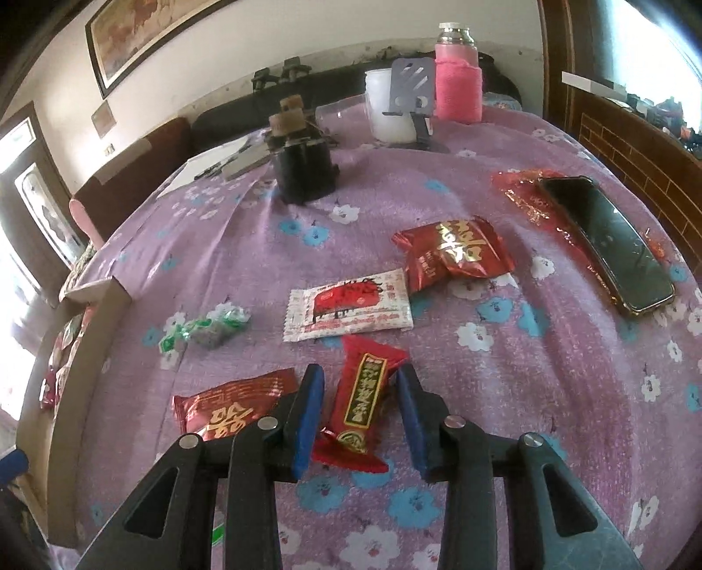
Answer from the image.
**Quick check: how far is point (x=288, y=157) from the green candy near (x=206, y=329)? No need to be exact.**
Approximately 16cm

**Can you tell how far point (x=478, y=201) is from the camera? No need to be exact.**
Approximately 20cm

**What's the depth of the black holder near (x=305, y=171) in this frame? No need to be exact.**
Approximately 23cm

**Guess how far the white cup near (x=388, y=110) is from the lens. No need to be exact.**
Approximately 26cm

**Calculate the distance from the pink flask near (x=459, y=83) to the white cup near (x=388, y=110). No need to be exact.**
Approximately 16cm

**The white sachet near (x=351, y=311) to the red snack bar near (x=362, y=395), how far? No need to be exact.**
Approximately 5cm

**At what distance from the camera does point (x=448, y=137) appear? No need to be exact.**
Approximately 30cm

